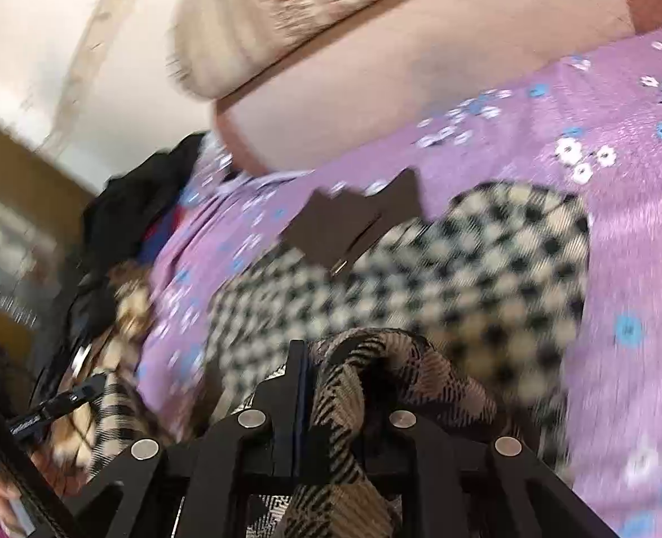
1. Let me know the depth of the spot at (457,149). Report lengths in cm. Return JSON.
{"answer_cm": 34.8}
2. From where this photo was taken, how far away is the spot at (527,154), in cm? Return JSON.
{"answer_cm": 27.8}
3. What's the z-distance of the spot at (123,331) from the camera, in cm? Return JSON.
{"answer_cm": 58.7}
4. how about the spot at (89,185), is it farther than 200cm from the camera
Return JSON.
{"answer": false}
